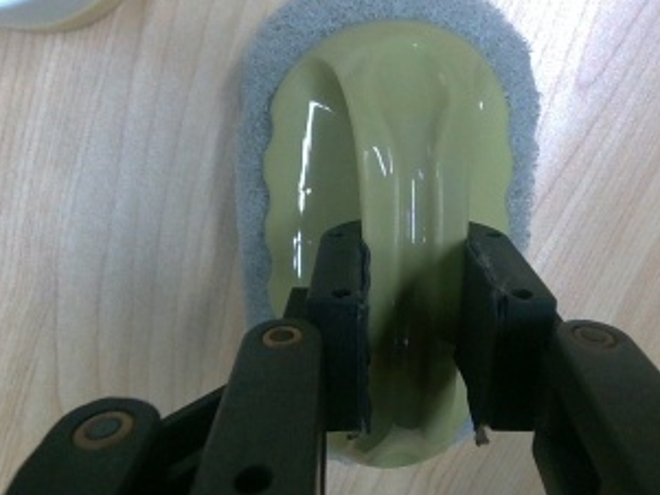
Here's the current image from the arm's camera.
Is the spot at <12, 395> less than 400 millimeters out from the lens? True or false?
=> true
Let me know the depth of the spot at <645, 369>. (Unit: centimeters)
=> 6.1 centimeters
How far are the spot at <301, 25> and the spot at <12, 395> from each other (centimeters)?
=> 15.6 centimeters
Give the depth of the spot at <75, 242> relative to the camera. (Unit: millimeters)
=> 156 millimeters
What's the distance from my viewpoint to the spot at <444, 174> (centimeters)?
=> 9.4 centimeters
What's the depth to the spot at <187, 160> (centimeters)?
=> 14.8 centimeters
